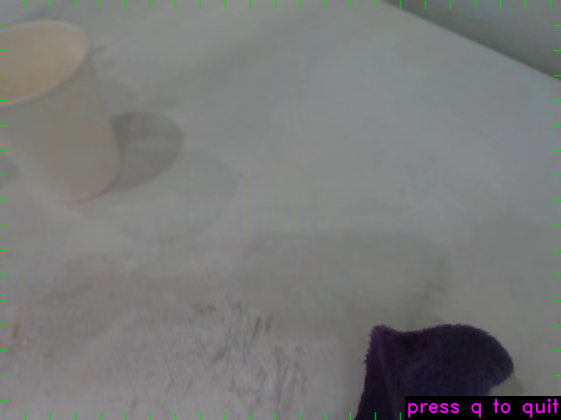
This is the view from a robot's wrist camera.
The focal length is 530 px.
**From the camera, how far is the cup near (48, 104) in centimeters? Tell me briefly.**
The cup near (48, 104) sits 28.4 centimetres from the camera.

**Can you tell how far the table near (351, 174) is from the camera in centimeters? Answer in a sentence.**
Seen from the camera, the table near (351, 174) lies at a depth of 34.1 centimetres.

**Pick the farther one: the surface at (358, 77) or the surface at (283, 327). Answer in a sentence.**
Of the pair the surface at (358, 77) and the surface at (283, 327), the one farther out is the surface at (358, 77).

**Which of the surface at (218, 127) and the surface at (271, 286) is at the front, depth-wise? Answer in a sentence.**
The nearer to the camera, of the surface at (218, 127) and the surface at (271, 286), is the surface at (271, 286).

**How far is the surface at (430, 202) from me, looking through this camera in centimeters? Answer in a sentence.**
The surface at (430, 202) appears at a camera distance of 32.3 centimetres.

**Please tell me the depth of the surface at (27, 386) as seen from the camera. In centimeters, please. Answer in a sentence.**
The distance from the camera to the surface at (27, 386) is 27.3 centimetres.

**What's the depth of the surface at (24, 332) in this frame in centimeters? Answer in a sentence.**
The distance between the lens and the surface at (24, 332) is 29.4 centimetres.

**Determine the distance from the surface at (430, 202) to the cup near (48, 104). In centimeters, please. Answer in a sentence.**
The straight-line distance between the surface at (430, 202) and the cup near (48, 104) is 22.3 centimetres.

